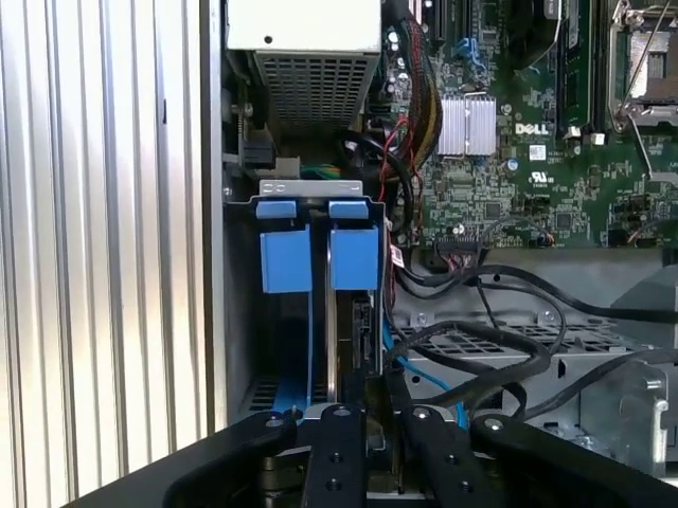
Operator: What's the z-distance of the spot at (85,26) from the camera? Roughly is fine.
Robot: 317 millimeters
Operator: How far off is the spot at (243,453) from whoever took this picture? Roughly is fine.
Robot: 93 millimeters
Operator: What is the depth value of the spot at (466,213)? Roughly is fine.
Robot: 321 millimeters
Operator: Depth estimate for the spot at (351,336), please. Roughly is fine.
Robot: 188 millimeters
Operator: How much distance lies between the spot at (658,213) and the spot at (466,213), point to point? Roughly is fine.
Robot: 157 millimeters
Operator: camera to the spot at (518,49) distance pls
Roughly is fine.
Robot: 282 millimeters
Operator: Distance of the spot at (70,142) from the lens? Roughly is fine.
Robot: 319 millimeters
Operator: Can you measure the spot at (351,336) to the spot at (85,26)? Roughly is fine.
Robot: 319 millimeters
